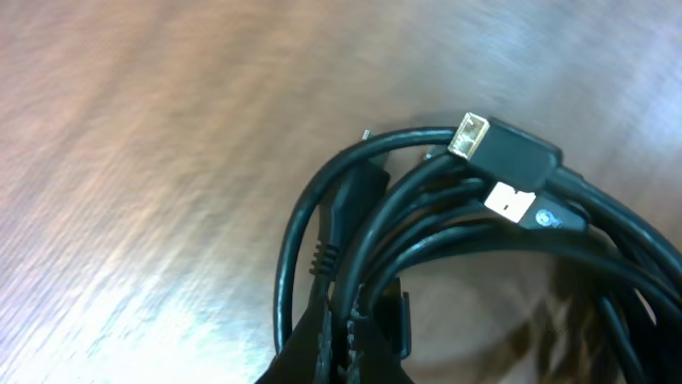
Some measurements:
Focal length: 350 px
For this image, determine the depth of the USB plug at x=471, y=132.
Answer:
101 millimetres.
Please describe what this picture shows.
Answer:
The picture shows a bundle of looped black cables with metal-tipped connectors above a brown wood-grain surface.
How far away does the spot at pixel x=133, y=268 sit from the point where this was shot?
Answer:
129 millimetres.
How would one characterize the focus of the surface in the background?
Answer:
Soft and blurry
